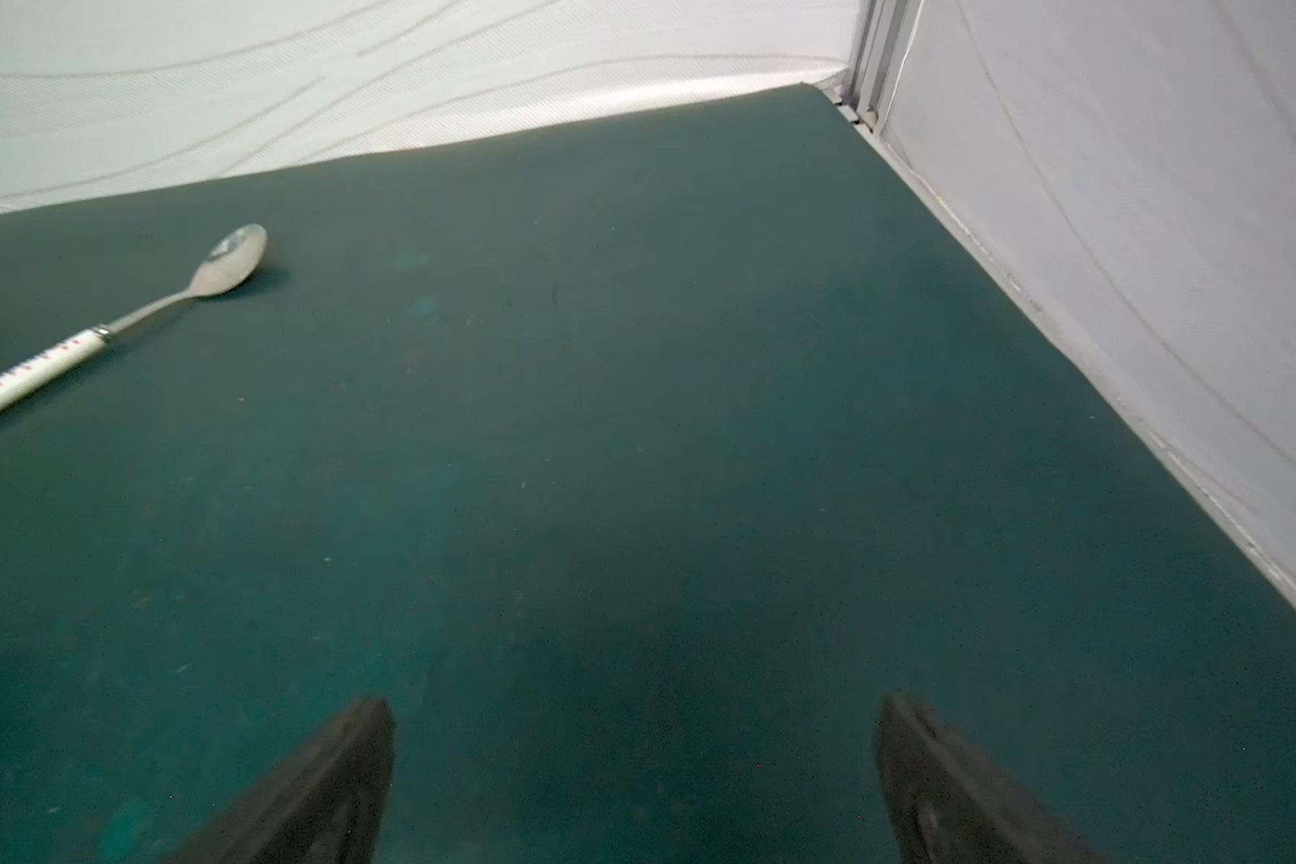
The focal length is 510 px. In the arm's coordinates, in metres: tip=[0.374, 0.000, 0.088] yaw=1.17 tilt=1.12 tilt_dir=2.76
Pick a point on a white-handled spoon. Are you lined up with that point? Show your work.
White-handled spoon: at (84, 350)
Where the gripper would land if lowered straight down: (647, 788)
Offset right in the image ≈ -0.300 m
Offset up in the image ≈ 0.185 m
Image right, in the arm's axes = (cos(yaw), sin(yaw)) = (cos(1.17), sin(1.17)) = (0.390, 0.921)
Image up, in the arm's axes = (-sin(yaw), cos(yaw)) = (-0.921, 0.390)
Move = offset right · image right + offset up · image up = -0.300 · (0.390, 0.921) + 0.185 · (-0.921, 0.390) = (-0.287, -0.204) m
Goal = tip + move = (0.374, 0.000) + (-0.287, -0.204) = (0.087, -0.204) m
Length of the move = √((-0.287)² + (-0.204)²) = 0.352 m
Lined up (within 0.02 m)? 0.352 ≥ 0.02, so no
